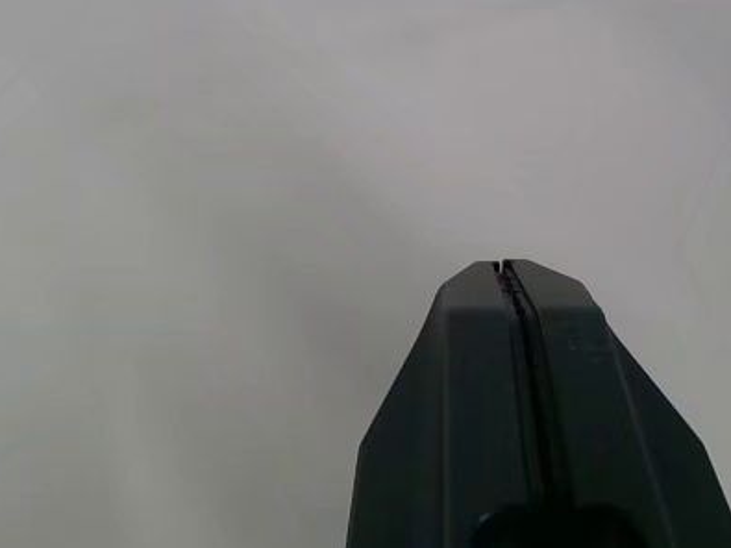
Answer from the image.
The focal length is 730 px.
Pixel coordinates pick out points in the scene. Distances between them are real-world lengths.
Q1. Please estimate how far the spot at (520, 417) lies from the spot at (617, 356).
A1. Close to 1.2 cm.

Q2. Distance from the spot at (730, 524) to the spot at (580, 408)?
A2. My estimate is 1.5 cm.

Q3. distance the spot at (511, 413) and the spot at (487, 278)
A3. They're about 2.3 cm apart.

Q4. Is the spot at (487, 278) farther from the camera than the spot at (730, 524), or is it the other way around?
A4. The spot at (487, 278) is further away.

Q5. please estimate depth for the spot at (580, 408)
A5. 6.4 cm, roughly.

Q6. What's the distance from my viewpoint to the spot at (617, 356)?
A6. Around 6.9 cm.

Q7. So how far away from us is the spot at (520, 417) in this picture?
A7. I'd estimate 6.5 cm.

